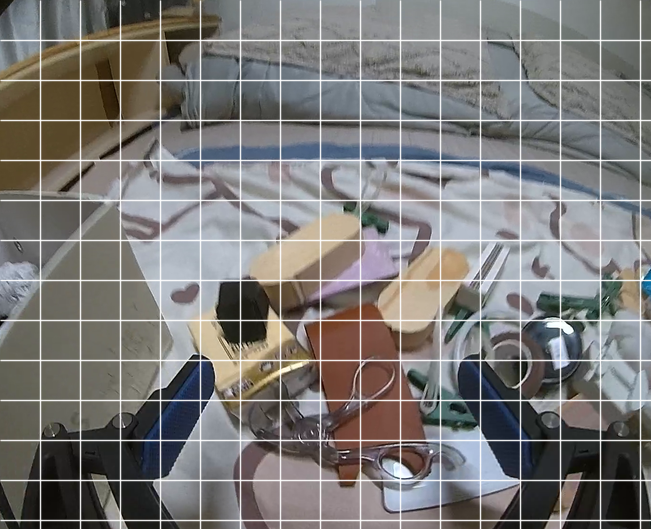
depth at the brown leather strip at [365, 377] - 14.3 centimetres
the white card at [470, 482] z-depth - 10.5 centimetres
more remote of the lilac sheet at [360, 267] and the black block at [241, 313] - the lilac sheet
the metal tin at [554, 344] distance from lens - 13.6 centimetres
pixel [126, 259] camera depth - 12.9 centimetres
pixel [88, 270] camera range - 10.0 centimetres
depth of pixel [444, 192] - 27.3 centimetres
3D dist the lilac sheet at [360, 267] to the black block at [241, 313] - 9.1 centimetres
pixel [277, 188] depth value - 29.8 centimetres
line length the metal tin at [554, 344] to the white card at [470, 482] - 9.8 centimetres
